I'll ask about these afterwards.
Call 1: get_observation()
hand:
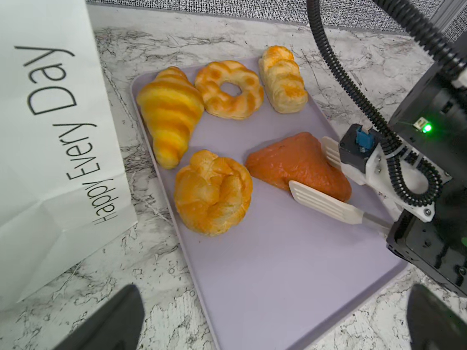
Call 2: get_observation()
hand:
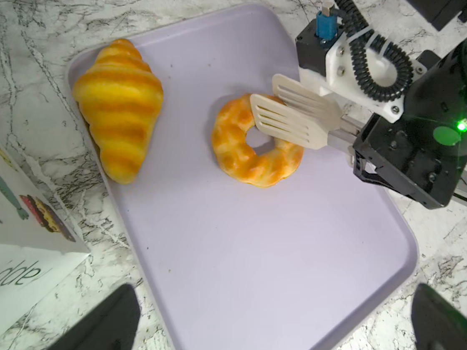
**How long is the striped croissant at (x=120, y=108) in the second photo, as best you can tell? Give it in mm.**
114

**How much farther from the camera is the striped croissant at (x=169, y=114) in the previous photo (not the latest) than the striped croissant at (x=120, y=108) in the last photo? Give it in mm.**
76

